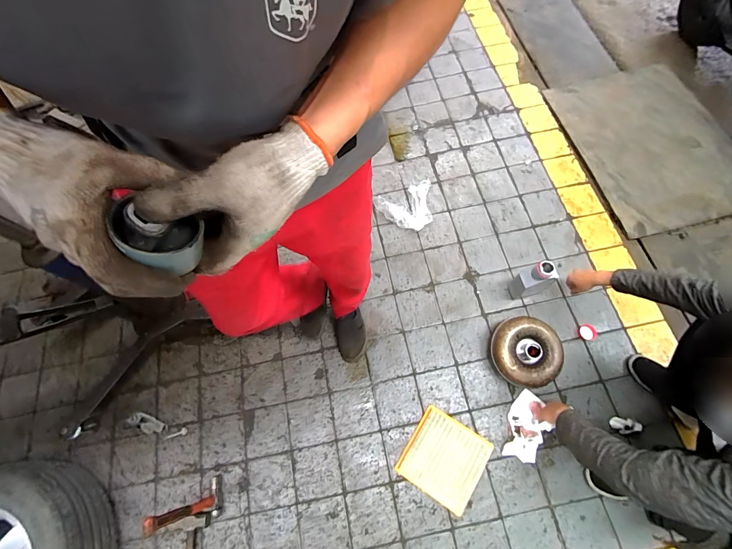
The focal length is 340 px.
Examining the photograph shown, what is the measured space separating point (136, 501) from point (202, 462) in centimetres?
23.7

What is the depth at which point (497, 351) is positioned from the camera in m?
1.113

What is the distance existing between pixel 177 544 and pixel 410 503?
73.1cm

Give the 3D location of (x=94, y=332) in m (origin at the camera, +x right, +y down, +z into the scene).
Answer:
(-1.064, 0.228, 1.317)

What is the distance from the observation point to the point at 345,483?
1.070 meters

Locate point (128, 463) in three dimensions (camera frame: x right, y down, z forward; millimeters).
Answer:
(-806, 640, 1140)

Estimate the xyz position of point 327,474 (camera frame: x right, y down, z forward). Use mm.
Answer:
(-126, 646, 1085)

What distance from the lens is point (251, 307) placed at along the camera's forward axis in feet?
2.323

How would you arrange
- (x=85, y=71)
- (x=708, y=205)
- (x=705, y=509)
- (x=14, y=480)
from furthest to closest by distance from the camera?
1. (x=708, y=205)
2. (x=14, y=480)
3. (x=705, y=509)
4. (x=85, y=71)

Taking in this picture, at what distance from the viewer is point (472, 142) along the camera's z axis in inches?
61.73

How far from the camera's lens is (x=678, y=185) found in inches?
55.76

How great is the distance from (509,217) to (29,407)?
1986 mm

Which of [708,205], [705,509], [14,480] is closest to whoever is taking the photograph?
[705,509]

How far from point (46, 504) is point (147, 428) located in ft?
0.901

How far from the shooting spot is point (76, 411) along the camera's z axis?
1.208m

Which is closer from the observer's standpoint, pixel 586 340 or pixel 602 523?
pixel 602 523

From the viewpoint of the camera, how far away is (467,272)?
1.315 m

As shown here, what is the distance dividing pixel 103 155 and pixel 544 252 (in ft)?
4.592

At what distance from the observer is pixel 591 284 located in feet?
3.614

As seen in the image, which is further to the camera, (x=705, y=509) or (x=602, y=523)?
(x=602, y=523)

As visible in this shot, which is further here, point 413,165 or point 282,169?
point 413,165

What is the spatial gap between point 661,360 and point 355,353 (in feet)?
3.351

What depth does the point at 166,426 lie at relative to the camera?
3.868ft
